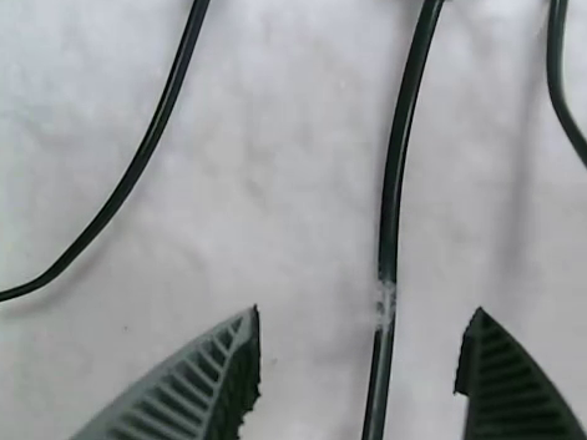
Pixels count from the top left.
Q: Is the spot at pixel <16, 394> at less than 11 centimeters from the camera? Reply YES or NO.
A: NO
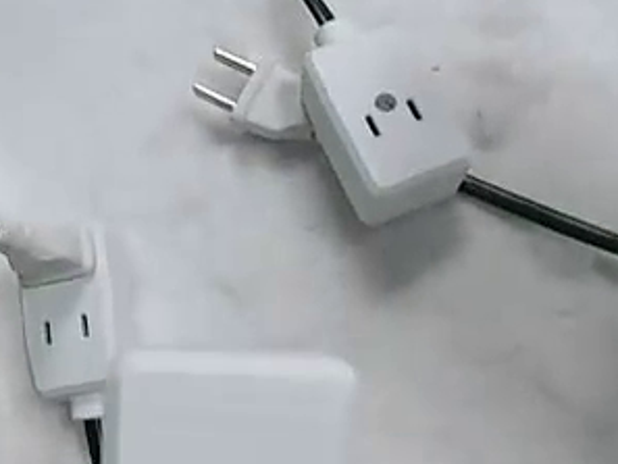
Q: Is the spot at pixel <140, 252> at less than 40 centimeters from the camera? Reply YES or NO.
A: YES
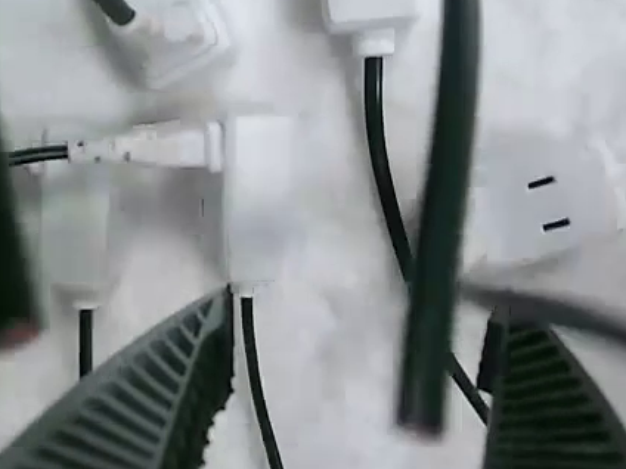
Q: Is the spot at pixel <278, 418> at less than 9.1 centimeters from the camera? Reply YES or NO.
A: NO
